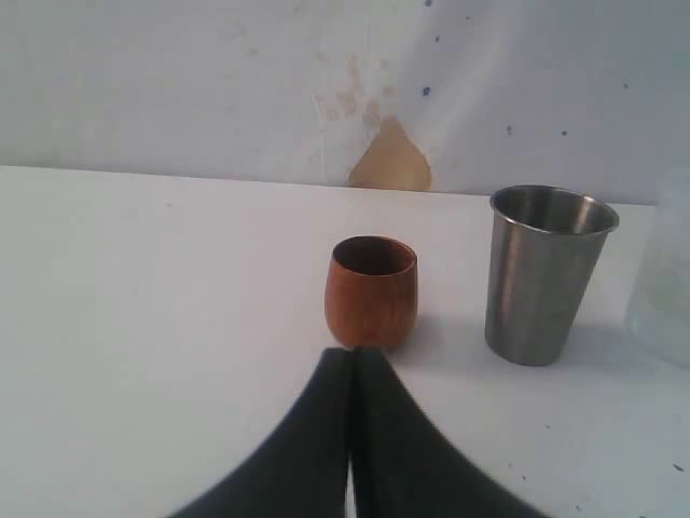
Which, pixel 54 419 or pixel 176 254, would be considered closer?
pixel 54 419

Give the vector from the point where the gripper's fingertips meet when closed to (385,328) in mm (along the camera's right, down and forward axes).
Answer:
(29, 36, 269)

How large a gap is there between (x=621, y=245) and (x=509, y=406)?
32.4cm

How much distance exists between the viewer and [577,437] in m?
0.342

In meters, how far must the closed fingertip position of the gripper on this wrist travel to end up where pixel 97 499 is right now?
0.247

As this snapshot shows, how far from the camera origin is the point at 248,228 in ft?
1.967

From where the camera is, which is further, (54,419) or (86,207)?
(86,207)

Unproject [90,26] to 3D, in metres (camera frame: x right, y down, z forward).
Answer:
(-0.304, -0.251, 0.644)

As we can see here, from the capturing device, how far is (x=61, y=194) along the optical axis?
65.5 centimetres

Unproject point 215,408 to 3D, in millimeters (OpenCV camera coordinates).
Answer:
(-85, 115, 356)

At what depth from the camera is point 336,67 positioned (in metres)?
0.646

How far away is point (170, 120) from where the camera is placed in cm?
69.4

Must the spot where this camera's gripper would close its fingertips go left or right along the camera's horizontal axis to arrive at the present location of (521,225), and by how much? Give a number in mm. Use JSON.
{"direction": "right", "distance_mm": 115}

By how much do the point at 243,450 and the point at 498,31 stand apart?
0.524 metres

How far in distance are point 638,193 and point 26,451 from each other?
28.08 inches

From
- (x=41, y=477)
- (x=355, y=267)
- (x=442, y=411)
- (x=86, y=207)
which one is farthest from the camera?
(x=86, y=207)

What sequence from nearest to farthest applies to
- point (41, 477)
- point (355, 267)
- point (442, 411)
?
point (41, 477) < point (442, 411) < point (355, 267)

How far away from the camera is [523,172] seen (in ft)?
2.284

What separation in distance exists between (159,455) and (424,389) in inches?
7.03

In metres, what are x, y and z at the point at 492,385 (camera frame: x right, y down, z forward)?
(0.107, 0.107, 0.382)

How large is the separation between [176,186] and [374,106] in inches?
11.02

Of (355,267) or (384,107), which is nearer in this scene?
(355,267)

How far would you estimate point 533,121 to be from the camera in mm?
663

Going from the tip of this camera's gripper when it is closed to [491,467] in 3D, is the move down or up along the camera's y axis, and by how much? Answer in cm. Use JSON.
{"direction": "down", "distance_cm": 10.6}

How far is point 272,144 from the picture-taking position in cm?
70.0

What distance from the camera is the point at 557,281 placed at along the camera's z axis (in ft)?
1.164

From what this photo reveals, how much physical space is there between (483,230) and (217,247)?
30.5 centimetres
